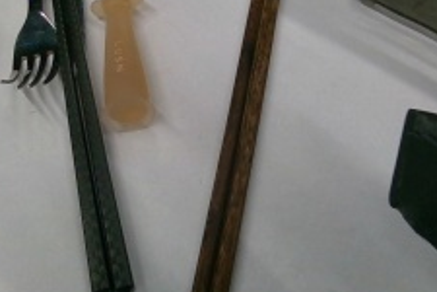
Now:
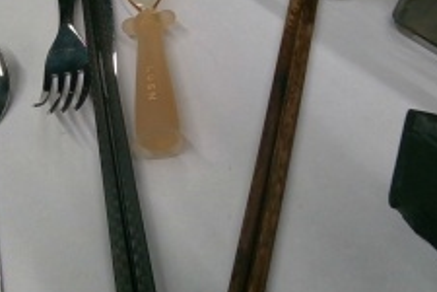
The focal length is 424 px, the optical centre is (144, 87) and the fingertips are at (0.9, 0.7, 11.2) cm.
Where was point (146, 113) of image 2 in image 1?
[115, 87]
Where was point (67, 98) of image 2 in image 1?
[36, 76]
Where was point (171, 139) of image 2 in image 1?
[141, 111]
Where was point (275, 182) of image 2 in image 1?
[244, 146]
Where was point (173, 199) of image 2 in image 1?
[144, 170]
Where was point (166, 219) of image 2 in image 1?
[137, 189]
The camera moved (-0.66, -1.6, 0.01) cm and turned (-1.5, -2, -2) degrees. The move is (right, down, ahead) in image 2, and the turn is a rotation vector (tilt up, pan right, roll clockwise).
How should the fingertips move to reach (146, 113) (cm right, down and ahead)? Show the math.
Same point in image 1: (115, 87)
Lens distortion: small
Corrected for the turn = (115, 87) rotated by (1.5, 2, 2) degrees = (130, 75)
Parallax in y = 75 - 113 = -38 px
Pixels from centre = 75 - 87 = -12 px
Depth = (focal length * move down - pixels from centre * move ahead) / parallax = (424 * (-1.6) - (-12) * 0.01) / (-38) = (-678.4 - (-0.12)) / (-38) = -678.28 / (-38) = 17.8 cm
Right of the camera = (x - centre x) * depth / focal length = (146 - 144) * 17.8 / 424 = 0.1 cm
Down from the camera = (y - centre y) * depth / focal length = (113 - 87) * 17.8 / 424 = 1.1 cm
Offset = (right, down, depth) - fingertips = (0.1, 1.1, 17.8) - (0.9, 0.7, 11.2) = (-0.8, 0.4, 6.6) cm
Would the fingertips close on that exact spot? no
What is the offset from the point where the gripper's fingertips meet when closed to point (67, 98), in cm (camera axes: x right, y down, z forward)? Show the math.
Same point in image 1: (36, 76)
Lens distortion: small
Corrected for the turn = (36, 76) rotated by (1.5, 2, 2) degrees = (52, 62)
Parallax in y = 62 - 98 = -36 px
Pixels from centre = 62 - 87 = -25 px
Depth = (focal length * move down - pixels from centre * move ahead) / parallax = (424 * (-1.6) - (-25) * 0.01) / (-36) = (-678.4 - (-0.25)) / (-36) = -678.15 / (-36) = 18.8 cm
Right of the camera = (x - centre x) * depth / focal length = (67 - 144) * 18.8 / 424 = -3.4 cm
Down from the camera = (y - centre y) * depth / focal length = (98 - 87) * 18.8 / 424 = 0.5 cm
Offset = (right, down, depth) - fingertips = (-3.4, 0.5, 18.8) - (0.9, 0.7, 11.2) = (-4.3, -0.2, 7.6) cm
Would the fingertips close on that exact spot? no
